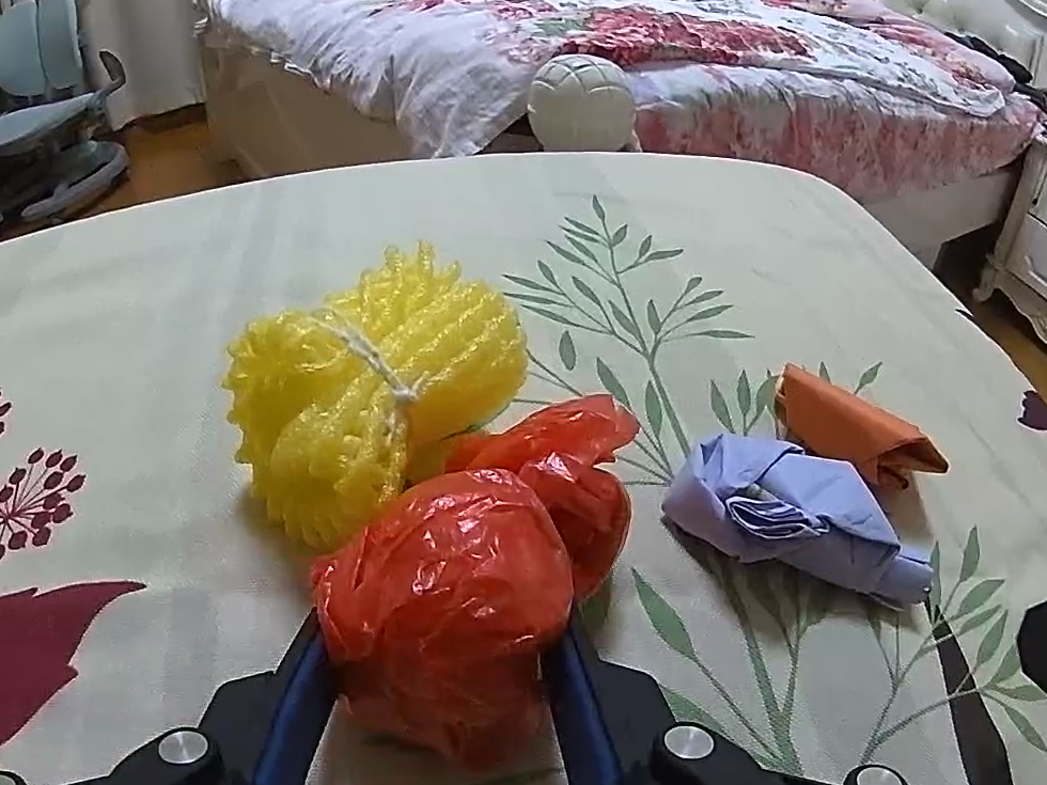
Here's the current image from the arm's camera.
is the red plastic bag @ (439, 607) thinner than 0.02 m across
no
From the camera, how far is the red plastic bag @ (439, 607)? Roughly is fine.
9 cm
